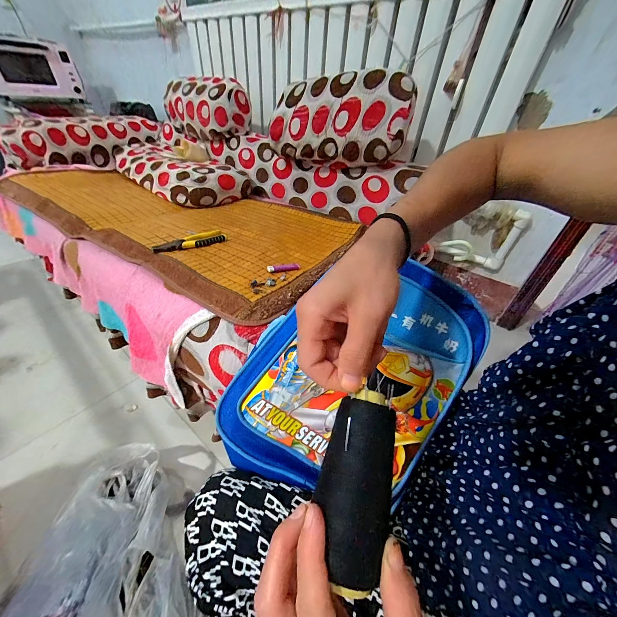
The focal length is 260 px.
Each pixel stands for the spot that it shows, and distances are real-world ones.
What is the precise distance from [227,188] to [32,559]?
3.653 feet

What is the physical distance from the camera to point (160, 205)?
40.19 inches

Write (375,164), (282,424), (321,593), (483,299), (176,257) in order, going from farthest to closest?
1. (483,299)
2. (375,164)
3. (176,257)
4. (282,424)
5. (321,593)

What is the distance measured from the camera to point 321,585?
13.7 centimetres

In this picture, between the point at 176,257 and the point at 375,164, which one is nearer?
the point at 176,257

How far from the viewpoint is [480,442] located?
279 mm

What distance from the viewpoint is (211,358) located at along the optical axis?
46.4cm

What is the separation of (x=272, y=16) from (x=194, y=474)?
77.26 inches

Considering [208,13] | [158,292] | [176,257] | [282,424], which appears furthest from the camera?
[208,13]

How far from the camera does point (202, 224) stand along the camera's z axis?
839mm

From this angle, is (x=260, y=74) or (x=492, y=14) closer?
(x=492, y=14)

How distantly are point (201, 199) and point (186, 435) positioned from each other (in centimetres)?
83.1

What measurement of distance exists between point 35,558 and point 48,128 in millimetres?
1735

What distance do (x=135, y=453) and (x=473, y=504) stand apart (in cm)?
65.9

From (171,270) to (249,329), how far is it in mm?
256

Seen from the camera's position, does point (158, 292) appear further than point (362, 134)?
No

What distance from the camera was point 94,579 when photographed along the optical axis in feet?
1.298

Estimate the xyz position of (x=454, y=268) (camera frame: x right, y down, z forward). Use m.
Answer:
(0.700, -0.194, 1.247)

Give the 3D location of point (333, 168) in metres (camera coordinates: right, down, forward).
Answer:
(0.092, -0.517, 0.961)

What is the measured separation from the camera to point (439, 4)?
0.913 metres

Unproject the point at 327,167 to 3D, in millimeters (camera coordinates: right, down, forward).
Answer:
(71, -529, 975)

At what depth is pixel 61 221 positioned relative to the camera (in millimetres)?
814

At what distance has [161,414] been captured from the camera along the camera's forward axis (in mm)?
764
